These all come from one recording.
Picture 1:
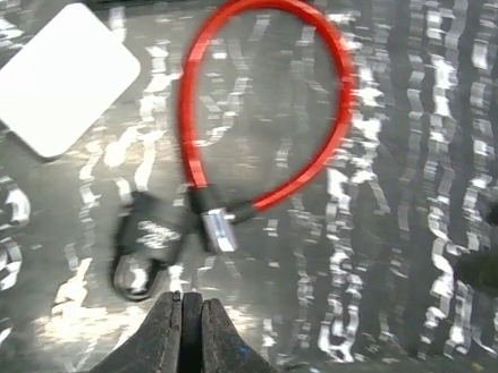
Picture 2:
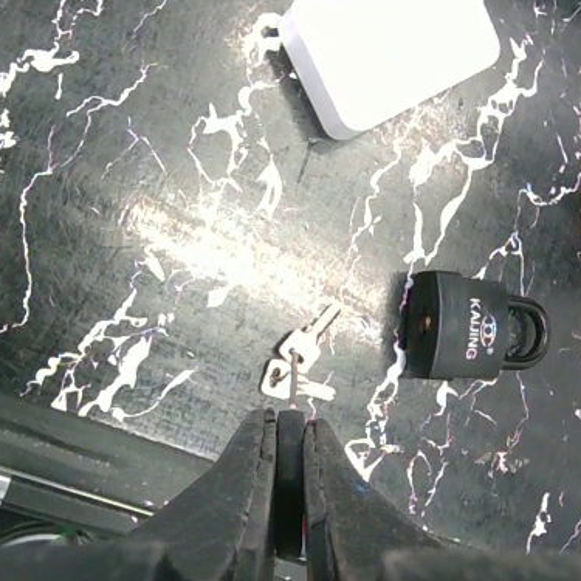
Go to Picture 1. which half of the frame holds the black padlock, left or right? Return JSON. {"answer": "left"}
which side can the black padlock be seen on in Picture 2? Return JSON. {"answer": "right"}
